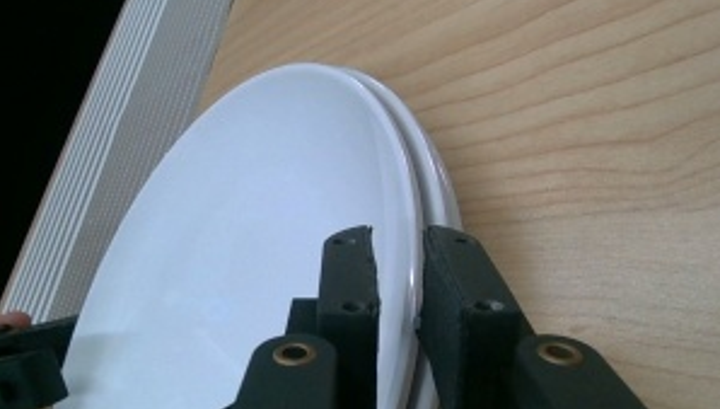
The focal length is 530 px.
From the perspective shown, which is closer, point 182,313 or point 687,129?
point 687,129

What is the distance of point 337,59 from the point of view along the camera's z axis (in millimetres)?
236

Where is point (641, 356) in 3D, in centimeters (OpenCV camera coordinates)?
(5.7, 3.1, 10.4)

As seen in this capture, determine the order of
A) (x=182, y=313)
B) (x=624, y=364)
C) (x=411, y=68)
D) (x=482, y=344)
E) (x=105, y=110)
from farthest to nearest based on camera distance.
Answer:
(x=105, y=110), (x=182, y=313), (x=411, y=68), (x=624, y=364), (x=482, y=344)

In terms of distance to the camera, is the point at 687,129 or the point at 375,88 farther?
the point at 375,88

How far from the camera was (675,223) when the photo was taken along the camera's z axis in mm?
111

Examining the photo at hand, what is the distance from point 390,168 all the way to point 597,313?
0.056m

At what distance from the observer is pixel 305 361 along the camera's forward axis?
65mm

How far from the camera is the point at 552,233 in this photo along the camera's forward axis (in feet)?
0.424

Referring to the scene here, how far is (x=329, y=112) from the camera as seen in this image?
178 millimetres

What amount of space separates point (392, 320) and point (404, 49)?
0.433 feet

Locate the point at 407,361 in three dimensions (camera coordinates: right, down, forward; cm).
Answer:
(0.8, 2.8, 9.3)

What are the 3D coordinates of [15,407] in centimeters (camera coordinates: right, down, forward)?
(-14.1, 8.3, 20.7)

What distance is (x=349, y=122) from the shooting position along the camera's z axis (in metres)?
0.168

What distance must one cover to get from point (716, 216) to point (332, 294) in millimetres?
82

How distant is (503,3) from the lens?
0.576 feet

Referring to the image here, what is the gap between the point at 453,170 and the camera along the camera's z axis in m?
0.161

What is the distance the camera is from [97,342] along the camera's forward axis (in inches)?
8.90

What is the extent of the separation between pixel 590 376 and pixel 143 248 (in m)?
0.214

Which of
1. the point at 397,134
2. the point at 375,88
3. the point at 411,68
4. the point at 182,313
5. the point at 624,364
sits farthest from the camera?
the point at 182,313

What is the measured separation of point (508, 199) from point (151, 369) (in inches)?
6.33

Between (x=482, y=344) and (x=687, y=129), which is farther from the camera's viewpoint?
(x=687, y=129)

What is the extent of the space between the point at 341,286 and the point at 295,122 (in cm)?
12.3
